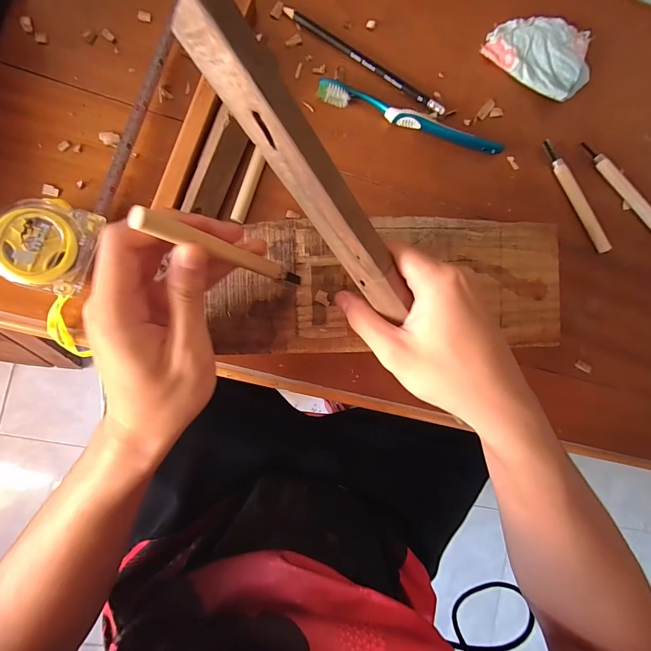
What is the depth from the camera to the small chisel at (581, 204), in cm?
35.5
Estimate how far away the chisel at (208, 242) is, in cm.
21.1
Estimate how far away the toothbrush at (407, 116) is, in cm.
32.8
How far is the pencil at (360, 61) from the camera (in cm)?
32.8
